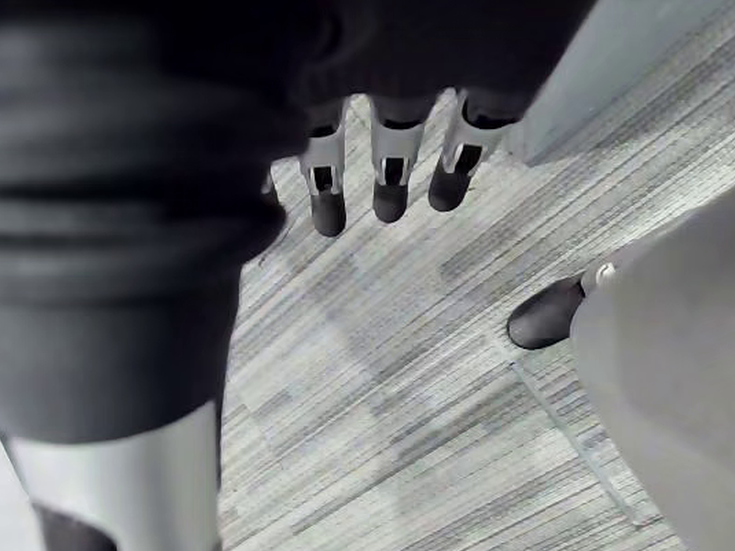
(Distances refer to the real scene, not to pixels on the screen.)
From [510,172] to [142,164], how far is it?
24.92 inches

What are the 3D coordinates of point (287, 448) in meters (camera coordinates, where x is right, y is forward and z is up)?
(-0.142, 0.709, -0.308)

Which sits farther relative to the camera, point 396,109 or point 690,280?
point 690,280

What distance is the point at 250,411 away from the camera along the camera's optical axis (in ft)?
2.42

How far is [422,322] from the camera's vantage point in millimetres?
648

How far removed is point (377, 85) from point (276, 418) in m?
0.73

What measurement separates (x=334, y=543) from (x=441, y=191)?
704 mm

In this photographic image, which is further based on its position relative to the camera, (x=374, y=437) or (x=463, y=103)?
(x=374, y=437)

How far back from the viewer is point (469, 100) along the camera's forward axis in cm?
10.2

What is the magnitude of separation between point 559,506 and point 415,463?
7.97 inches

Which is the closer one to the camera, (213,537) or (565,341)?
(213,537)

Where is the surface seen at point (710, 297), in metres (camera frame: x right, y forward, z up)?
(0.120, 0.155, -0.008)

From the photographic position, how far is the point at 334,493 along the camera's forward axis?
67.7 cm

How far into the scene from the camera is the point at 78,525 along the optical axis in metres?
0.05

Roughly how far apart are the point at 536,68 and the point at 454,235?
1.863 ft

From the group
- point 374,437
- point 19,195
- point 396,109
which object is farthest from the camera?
point 374,437

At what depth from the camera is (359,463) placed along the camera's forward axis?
0.67 metres

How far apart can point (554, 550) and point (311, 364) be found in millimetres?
445

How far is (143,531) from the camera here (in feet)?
0.19

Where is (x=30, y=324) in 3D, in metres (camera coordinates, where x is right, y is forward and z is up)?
(-0.040, 0.046, -0.006)

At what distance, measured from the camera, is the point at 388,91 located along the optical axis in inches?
2.70

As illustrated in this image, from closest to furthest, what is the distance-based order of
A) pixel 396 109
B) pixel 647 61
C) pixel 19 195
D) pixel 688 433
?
pixel 19 195 → pixel 396 109 → pixel 688 433 → pixel 647 61

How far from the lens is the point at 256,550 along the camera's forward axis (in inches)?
28.17
